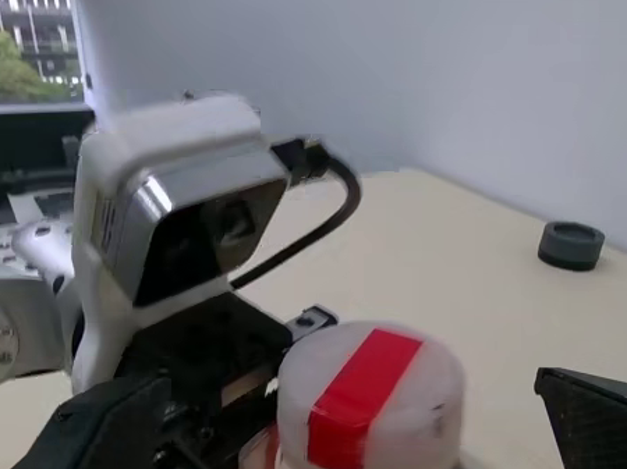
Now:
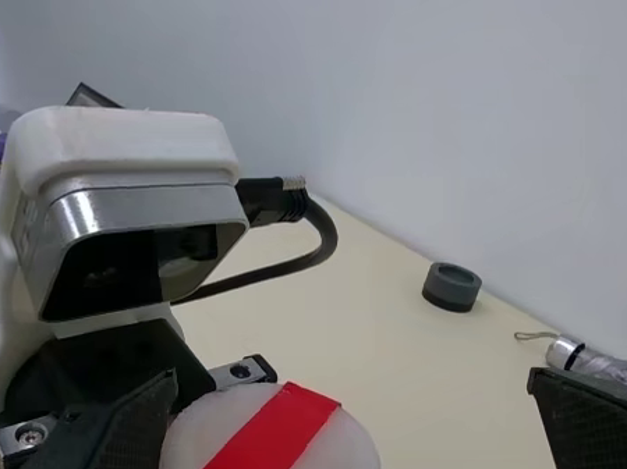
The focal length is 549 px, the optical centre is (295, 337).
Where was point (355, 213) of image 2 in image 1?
[461, 183]
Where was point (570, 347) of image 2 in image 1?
out of view
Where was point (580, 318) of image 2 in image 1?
out of view
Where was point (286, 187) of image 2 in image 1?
moved
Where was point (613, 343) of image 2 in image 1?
out of view
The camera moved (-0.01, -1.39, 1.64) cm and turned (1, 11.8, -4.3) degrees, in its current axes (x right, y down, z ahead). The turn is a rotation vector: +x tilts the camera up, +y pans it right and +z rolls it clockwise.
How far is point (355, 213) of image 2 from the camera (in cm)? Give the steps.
Same point in image 1: (461, 183)
Lens distortion: small
Without the rotation = (461, 183) rotated by (-1, -11.8, 4.3) degrees = (353, 208)
Shift in y = 208 - 213 = -5 px, too small to triangulate
Depth by eye ≈ 81.5 cm
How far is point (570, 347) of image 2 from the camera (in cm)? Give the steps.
Same point in image 1: out of view, so can't triangulate
Depth by eye ≈ 54.9 cm
